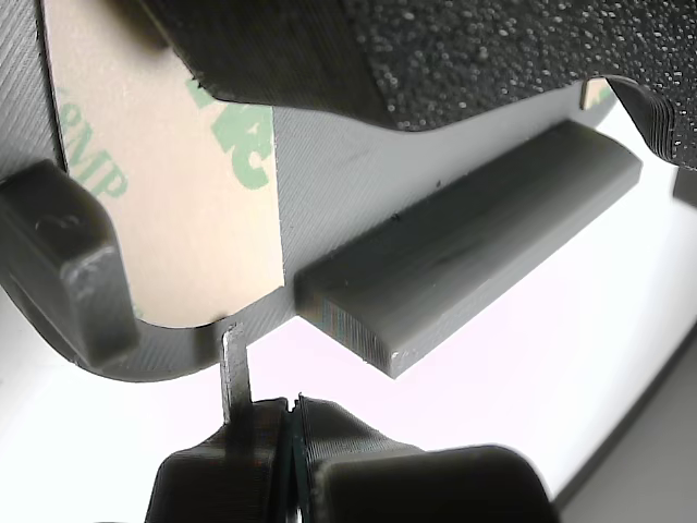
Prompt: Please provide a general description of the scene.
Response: The photo is a close-up of a dark grey plastic part with raised blocks and a strip of beige, printed adhesive backing, set against a bright white surface. Dark gripper fingers enter from the bottom edge, with a thin metallic tip reaching towards the end of the strip. A black, textured object fills much of the top of the view.

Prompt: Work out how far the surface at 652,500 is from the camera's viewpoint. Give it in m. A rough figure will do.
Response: Approximately 0.73 m.

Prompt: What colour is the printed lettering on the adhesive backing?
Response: Green

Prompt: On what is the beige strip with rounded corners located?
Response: On the grey plastic part

